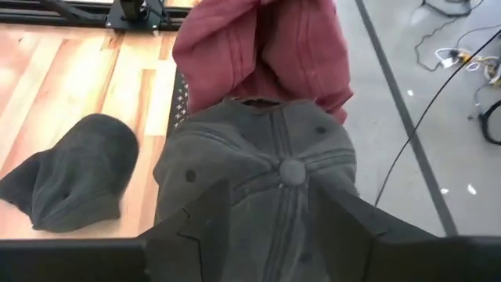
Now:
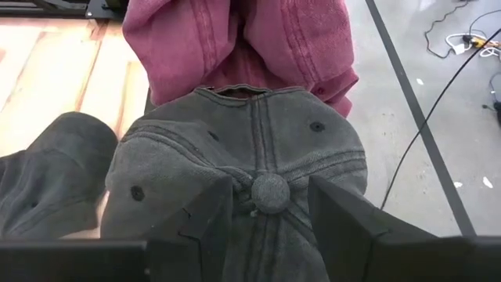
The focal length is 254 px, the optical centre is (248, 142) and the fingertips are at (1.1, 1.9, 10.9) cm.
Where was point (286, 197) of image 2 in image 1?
[303, 175]
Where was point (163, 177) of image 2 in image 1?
[213, 163]
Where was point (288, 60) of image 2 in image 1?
[298, 79]
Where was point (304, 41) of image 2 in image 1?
[312, 66]
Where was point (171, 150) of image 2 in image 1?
[218, 143]
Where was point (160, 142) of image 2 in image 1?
[208, 138]
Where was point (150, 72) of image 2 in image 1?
[191, 85]
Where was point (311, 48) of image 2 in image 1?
[317, 70]
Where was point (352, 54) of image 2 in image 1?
[349, 76]
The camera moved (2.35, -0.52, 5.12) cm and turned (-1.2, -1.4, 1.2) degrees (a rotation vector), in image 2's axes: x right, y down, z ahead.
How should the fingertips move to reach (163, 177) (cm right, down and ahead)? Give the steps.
Match in image 1: (213, 163)
Lens distortion: small
Without the rotation = (213, 163) rotated by (1.2, 1.4, -1.2) degrees = (220, 158)
Parallax in x = 220 - 163 = 57 px
Pixels from centre = 220 - 248 = -28 px
Depth = (focal length × move right - pixels from centre × move ahead) / parallax = (254 × 2.35 - (-28) × 5.12) / 57 = (596.9 - (-143.36)) / 57 = 740.26 / 57 = 13.0 cm
Right of the camera = (x - centre x) × depth / focal length = (163 - 248) × 13.0 / 254 = -4.4 cm
Down from the camera = (y - centre y) × depth / focal length = (177 - 142) × 13.0 / 254 = 1.8 cm
From the fingertips = (right, down, depth) - fingertips = (-4.4, 1.8, 13.0) - (1.1, 1.9, 10.9) = (-5.5, -0.1, 2.1) cm
If I closed now, would that point be between the fingertips? no
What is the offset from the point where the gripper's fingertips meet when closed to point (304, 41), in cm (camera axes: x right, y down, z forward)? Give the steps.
Match in image 1: (312, 66)
Lens distortion: small
Without the rotation = (312, 66) rotated by (1.2, 1.4, -1.2) degrees = (317, 58)
Parallax in y = 58 - 41 = 17 px
Pixels from centre = 58 - 142 = -84 px
Depth = (focal length × move down - pixels from centre × move ahead) / parallax = (254 × (-0.52) - (-84) × 5.12) / 17 = (-132.08 - (-430.08)) / 17 = 298 / 17 = 17.5 cm
Right of the camera = (x - centre x) × depth / focal length = (304 - 248) × 17.5 / 254 = 3.9 cm
Down from the camera = (y - centre y) × depth / focal length = (41 - 142) × 17.5 / 254 = -7.0 cm
From the fingertips = (right, down, depth) - fingertips = (3.9, -7.0, 17.5) - (1.1, 1.9, 10.9) = (2.8, -8.9, 6.6) cm
If I closed now, would that point be between the fingertips? no
